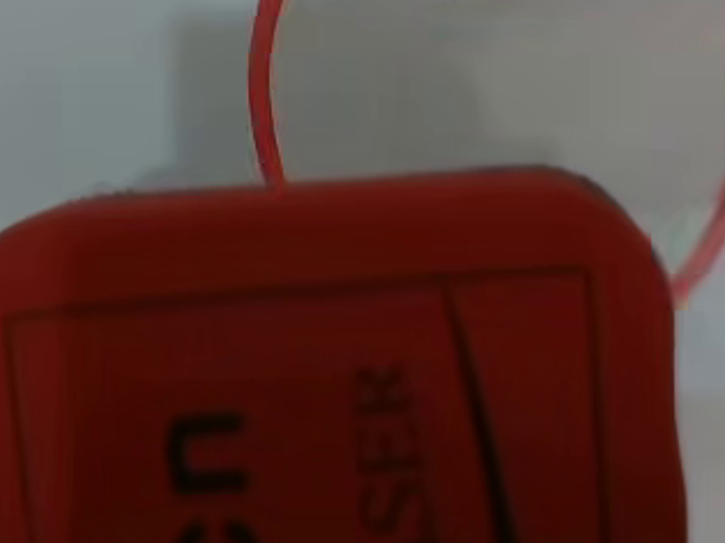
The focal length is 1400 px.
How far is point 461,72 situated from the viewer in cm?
18.1

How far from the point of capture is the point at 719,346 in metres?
0.190

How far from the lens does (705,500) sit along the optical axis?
0.196 meters

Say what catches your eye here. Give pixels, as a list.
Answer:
- eraser (321, 518)

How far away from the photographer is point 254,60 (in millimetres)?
180

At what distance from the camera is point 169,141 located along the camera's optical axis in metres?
0.182

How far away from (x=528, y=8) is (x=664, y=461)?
9.2 cm

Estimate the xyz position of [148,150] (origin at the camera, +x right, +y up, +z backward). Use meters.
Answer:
(-0.028, 0.016, -0.182)

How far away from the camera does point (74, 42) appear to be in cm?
17.9

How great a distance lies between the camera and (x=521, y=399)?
100mm

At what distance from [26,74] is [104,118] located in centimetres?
1.1

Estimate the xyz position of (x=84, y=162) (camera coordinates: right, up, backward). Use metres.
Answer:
(-0.036, 0.014, -0.182)

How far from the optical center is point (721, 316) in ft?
0.621
